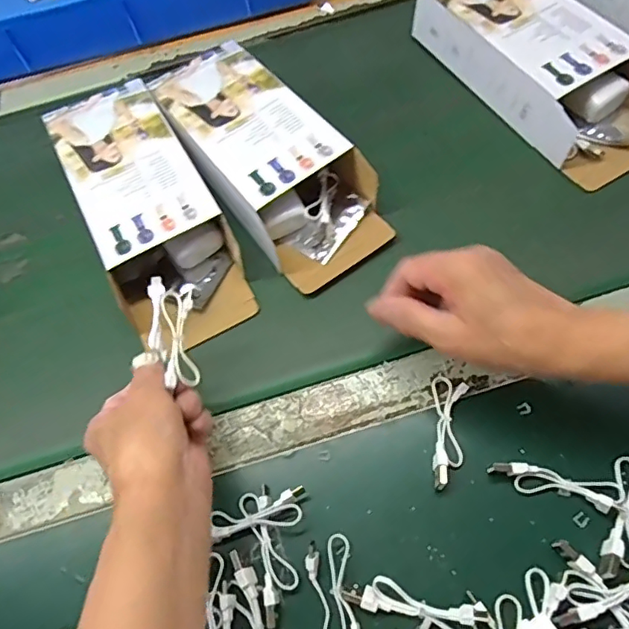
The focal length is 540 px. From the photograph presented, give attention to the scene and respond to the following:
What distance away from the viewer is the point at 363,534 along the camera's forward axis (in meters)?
0.34

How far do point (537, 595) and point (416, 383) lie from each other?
14.8cm

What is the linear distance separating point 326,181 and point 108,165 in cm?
18.6

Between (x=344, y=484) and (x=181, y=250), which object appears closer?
(x=344, y=484)

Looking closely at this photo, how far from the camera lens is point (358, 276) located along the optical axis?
463 mm

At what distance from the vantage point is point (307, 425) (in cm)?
38.5

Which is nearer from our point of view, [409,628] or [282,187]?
[409,628]

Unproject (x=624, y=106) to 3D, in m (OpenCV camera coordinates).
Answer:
(0.277, -0.186, 0.483)

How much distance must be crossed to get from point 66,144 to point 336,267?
0.846ft

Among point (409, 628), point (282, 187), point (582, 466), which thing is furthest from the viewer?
point (282, 187)

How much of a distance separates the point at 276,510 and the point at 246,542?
0.03 metres

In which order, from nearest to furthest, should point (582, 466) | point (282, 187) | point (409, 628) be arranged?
point (409, 628)
point (582, 466)
point (282, 187)

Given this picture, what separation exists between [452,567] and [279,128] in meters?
0.35

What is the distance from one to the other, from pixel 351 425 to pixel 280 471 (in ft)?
0.19

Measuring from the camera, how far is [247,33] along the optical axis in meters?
0.59

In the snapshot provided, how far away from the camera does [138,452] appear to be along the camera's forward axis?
28.4 centimetres

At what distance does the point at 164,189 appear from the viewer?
0.44 meters

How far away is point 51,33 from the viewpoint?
21.96 inches

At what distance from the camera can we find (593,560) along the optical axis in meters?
0.32

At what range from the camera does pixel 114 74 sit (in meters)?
0.58

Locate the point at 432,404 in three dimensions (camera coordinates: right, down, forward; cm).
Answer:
(8.3, 6.3, 38.0)

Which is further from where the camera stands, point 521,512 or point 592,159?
point 592,159

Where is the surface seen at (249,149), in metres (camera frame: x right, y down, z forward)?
(-0.054, -0.137, 0.449)
